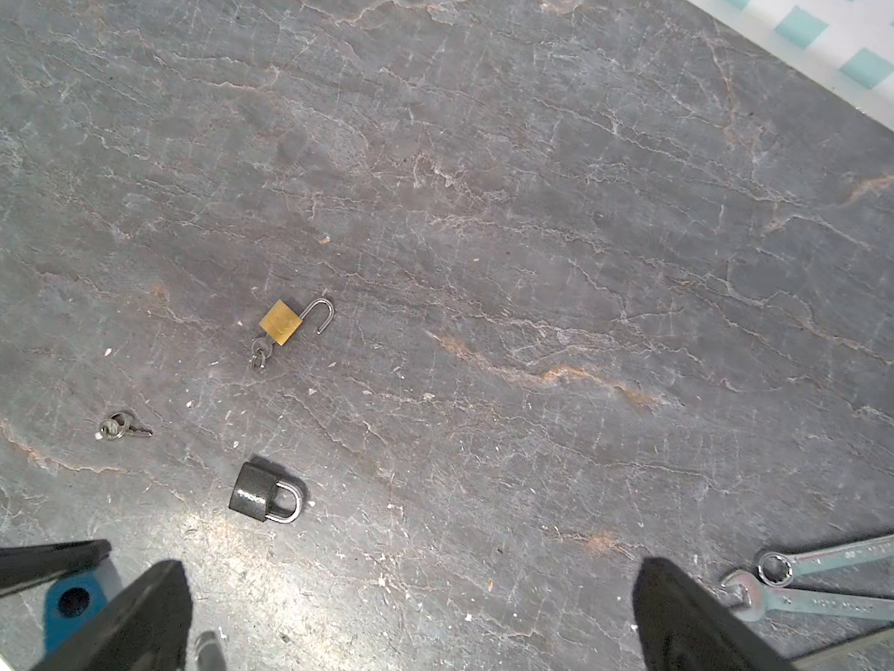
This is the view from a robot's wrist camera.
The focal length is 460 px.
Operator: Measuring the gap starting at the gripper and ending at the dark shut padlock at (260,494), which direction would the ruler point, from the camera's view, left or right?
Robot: left
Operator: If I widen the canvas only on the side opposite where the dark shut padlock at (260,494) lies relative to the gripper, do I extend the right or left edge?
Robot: right
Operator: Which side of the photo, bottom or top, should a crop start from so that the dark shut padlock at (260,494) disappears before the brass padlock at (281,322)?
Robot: bottom
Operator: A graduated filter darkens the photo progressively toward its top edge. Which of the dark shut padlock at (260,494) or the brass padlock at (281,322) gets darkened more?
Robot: the brass padlock
